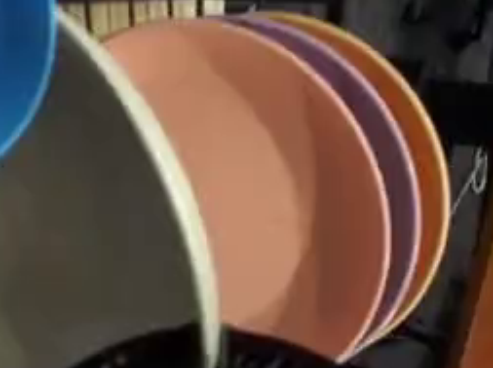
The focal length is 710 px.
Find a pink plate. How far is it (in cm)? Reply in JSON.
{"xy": [279, 182], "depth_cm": 31.3}
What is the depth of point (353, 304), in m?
0.300
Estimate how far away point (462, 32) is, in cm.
261.1
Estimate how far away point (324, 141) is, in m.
0.289
